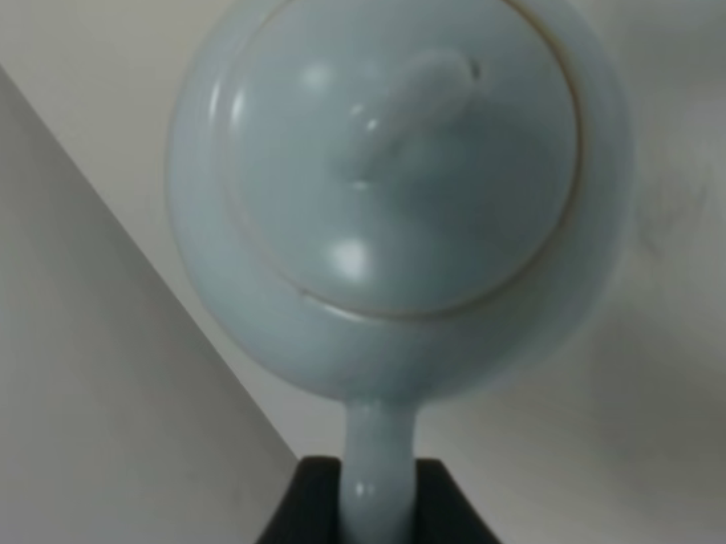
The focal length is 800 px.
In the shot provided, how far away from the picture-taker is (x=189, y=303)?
348 millimetres

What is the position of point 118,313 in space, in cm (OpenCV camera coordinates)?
(-11.4, 2.0, 37.6)

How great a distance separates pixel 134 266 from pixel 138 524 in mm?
118

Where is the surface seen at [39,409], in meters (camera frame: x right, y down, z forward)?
(-0.139, 0.059, 0.346)

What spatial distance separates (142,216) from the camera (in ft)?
1.152

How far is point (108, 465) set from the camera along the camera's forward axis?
0.349 metres

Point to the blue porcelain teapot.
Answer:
[400,183]

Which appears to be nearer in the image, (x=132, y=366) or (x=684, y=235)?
(x=684, y=235)

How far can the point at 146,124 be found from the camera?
12.61 inches

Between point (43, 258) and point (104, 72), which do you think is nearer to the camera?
point (104, 72)

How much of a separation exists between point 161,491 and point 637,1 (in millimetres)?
277

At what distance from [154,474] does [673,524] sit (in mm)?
218

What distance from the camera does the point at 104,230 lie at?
1.270 feet

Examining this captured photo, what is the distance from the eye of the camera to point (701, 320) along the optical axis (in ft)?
0.661

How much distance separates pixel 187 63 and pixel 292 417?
14.9 cm

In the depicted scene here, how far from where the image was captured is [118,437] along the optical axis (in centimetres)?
35.5

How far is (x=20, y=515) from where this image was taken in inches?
12.84

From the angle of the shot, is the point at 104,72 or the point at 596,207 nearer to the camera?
the point at 596,207
